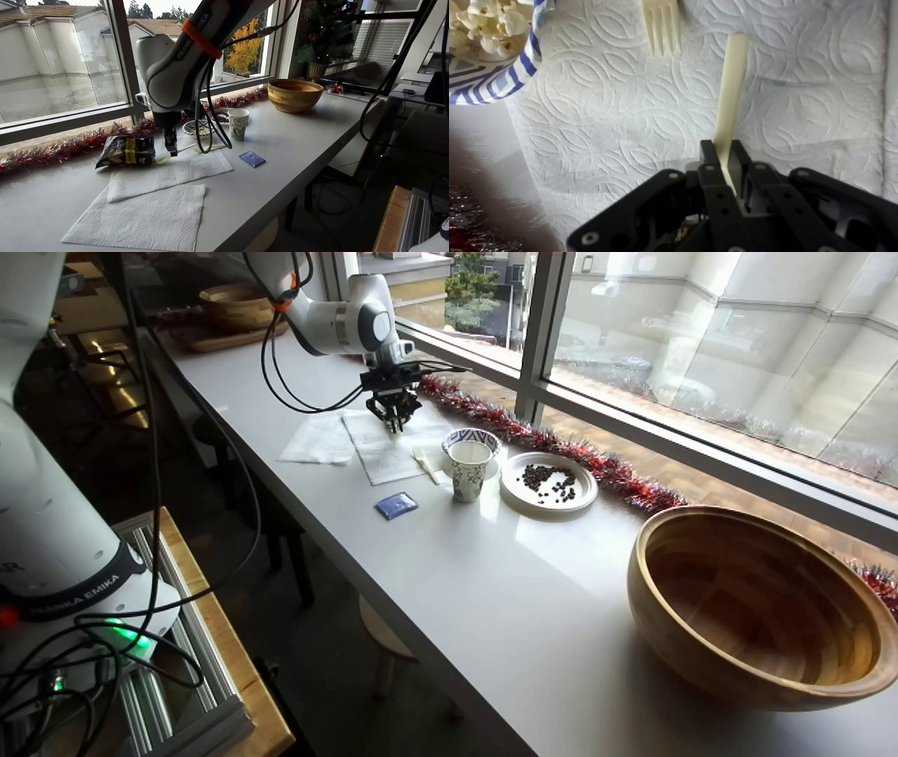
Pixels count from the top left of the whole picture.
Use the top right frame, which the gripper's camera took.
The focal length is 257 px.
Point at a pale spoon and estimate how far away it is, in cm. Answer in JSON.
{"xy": [730, 84], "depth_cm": 14.6}
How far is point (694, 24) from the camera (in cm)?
17.6
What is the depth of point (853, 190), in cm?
10.8
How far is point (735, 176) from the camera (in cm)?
15.5
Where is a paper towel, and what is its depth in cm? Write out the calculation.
Pixel: (617, 126)
Edge pixels: (514, 126), (883, 91)
Size in pixels = √((883 - 514)² + (126 - 91)²) = 371 px
True size ≈ 27.8 cm
Distance from the camera = focal length × true size / size in pixels = 257 × 27.8 / 371 = 19.3 cm
